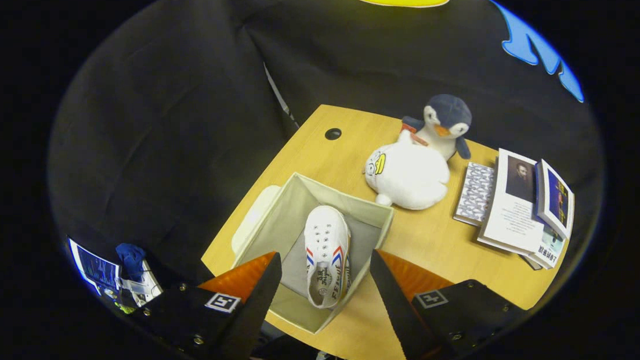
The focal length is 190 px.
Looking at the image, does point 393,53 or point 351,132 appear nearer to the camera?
point 393,53

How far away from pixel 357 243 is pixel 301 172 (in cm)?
29.4

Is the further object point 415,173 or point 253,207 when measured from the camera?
point 253,207

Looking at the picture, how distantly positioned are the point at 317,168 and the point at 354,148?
5.15 inches

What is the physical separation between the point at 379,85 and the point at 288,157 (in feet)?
1.36

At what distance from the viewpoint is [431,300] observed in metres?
0.06

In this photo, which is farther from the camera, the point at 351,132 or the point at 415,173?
the point at 351,132

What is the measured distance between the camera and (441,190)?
1.057ft

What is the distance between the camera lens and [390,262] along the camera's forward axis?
12.3 centimetres

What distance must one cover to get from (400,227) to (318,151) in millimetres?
357

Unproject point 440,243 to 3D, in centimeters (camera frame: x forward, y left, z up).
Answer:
(32.7, -25.6, -15.6)

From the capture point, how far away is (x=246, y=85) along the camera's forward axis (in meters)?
0.73

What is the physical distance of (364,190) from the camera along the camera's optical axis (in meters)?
0.47

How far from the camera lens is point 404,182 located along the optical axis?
1.121 ft

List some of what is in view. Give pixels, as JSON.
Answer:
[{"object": "fabric storage box", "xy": [273, 219]}]

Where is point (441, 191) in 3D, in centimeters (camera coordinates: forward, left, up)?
(32.3, -24.2, -2.7)

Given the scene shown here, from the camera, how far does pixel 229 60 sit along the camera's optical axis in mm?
589

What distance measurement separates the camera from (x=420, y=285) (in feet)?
0.28
